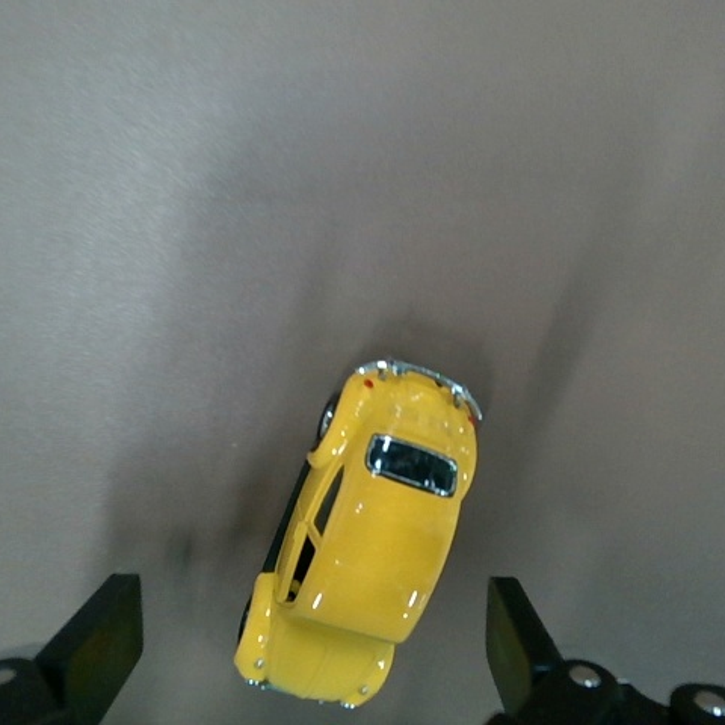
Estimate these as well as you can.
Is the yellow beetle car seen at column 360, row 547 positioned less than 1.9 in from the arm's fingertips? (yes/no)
yes
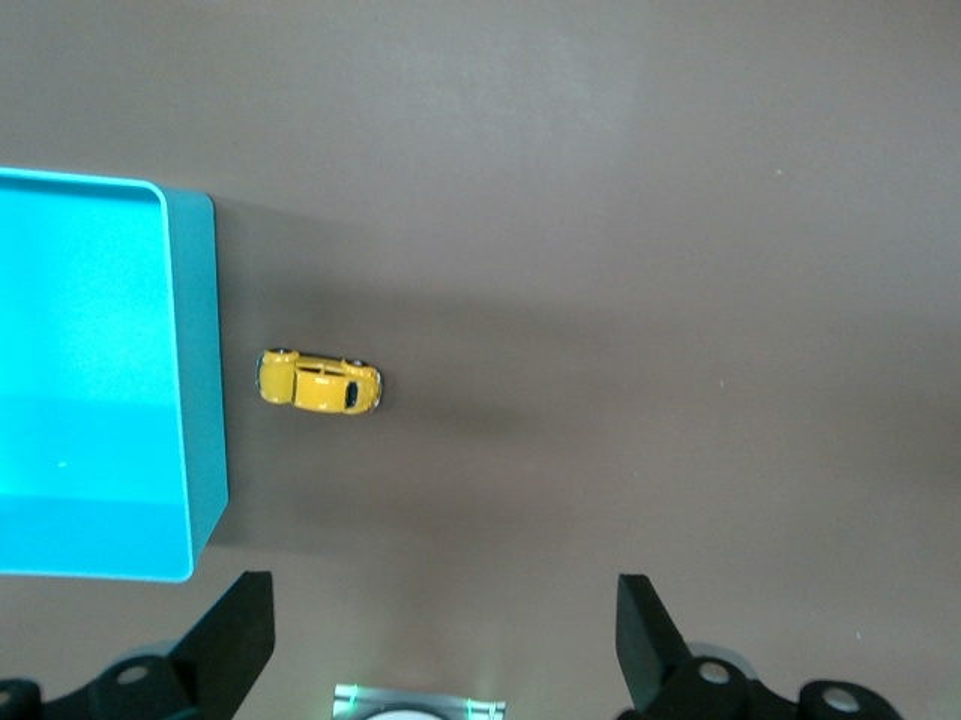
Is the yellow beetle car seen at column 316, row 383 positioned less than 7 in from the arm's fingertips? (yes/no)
no
